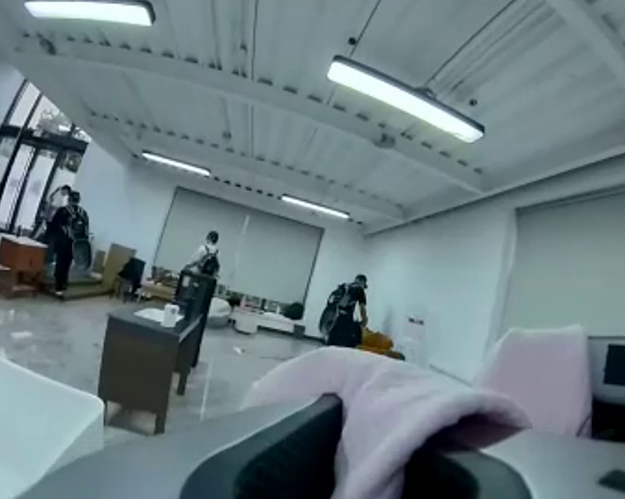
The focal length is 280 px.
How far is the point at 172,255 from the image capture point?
5.133 meters

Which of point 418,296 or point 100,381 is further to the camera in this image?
point 418,296

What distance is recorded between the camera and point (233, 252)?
17.193 feet

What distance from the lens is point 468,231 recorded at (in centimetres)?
325.2

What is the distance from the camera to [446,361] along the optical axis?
9.634 ft

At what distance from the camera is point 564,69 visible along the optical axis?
120.2 centimetres

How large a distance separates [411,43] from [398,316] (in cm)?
372.1

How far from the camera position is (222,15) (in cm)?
173.4

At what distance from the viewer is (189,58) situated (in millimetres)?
2287

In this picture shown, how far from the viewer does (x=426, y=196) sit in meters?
3.905

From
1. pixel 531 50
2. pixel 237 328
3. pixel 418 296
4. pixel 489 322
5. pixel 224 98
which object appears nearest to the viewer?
pixel 531 50

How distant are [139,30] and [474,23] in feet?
8.795

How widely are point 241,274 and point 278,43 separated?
4.049m

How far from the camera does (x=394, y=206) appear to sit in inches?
178.50

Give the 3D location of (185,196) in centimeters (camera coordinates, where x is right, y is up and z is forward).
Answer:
(-242.2, 100.2, 516.1)

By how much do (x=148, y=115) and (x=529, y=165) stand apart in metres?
4.868

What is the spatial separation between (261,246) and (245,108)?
2798 mm

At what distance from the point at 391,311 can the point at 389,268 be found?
2.718 ft

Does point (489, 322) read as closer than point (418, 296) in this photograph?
Yes

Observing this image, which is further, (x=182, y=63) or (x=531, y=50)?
(x=182, y=63)

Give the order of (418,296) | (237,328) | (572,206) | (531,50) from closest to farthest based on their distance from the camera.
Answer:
(531,50)
(572,206)
(418,296)
(237,328)

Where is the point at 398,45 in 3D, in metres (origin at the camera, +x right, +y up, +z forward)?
(0.555, 1.417, 1.625)

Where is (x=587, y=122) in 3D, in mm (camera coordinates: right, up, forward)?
(2101, 1025, 1474)
